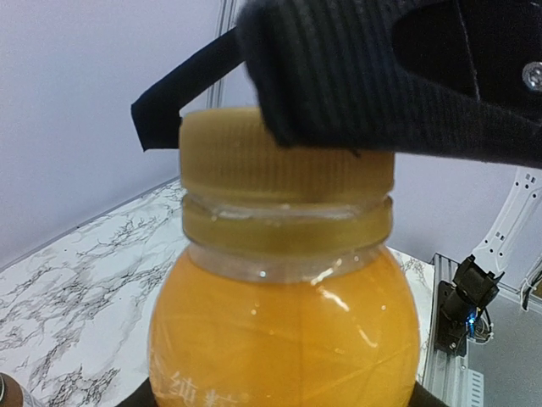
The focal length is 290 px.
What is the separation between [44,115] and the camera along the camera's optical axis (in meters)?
0.384

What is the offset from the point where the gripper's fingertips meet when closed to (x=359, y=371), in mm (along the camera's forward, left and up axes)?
(-41, -16, 19)

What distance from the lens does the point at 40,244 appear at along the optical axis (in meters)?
0.451

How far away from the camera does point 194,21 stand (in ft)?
1.962

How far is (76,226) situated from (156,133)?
1.956ft

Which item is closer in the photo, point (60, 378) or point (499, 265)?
point (60, 378)

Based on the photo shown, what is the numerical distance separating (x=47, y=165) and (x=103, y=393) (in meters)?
0.417

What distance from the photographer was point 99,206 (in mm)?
579

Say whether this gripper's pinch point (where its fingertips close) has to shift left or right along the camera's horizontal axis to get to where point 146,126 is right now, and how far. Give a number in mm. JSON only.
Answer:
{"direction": "left", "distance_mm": 39}

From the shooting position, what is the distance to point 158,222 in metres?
0.588

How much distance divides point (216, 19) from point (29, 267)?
2.446 feet

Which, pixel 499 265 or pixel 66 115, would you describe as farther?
pixel 66 115

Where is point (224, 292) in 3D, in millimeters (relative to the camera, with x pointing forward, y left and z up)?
(57, 11, -17)

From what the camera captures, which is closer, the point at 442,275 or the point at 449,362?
the point at 449,362

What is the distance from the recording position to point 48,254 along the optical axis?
1.411 ft

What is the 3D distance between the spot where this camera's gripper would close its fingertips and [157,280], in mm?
419

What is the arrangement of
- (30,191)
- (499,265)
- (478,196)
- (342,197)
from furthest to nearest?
(478,196) > (30,191) > (499,265) > (342,197)

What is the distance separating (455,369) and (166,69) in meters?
0.867

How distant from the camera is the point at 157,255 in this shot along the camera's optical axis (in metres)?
0.503

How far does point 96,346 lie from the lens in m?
0.318

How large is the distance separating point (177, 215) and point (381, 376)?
2.035 feet

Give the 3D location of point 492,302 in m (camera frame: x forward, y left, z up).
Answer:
(0.524, -0.517, -0.222)

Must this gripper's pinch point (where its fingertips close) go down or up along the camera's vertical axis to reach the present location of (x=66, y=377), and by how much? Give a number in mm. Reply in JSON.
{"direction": "down", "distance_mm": 170}

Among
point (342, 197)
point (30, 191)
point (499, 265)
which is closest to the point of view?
point (342, 197)

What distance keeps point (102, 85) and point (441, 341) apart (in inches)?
32.02

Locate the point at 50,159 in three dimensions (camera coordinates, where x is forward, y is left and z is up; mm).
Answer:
(427, 435, 95)

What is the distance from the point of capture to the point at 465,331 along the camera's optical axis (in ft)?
1.415
